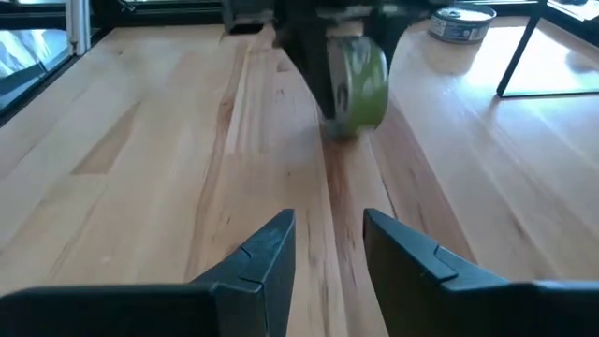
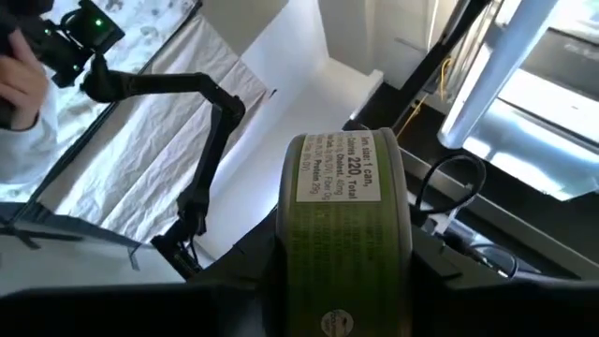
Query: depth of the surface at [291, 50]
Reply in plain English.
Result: Measured from the camera, the surface at [291, 50] is 217.2 cm away.
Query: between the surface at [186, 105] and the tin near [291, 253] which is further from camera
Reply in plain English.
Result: Looking at the surface at [186, 105] and the tin near [291, 253], the one further back is the surface at [186, 105].
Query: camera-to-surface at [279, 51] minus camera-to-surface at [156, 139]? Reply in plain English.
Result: Taking the surface at [156, 139] as the reference, the surface at [279, 51] is farther away by 49.3 cm.
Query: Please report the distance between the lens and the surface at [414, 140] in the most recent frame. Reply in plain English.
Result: The surface at [414, 140] in the most recent frame has a depth from the camera of 251.7 cm.
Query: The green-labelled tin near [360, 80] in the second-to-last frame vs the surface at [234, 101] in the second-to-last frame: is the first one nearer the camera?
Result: yes
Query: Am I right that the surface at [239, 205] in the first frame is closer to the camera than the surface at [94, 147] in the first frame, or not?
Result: yes
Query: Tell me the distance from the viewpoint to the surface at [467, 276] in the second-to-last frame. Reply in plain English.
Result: The surface at [467, 276] in the second-to-last frame has a depth from the camera of 6.1 cm.
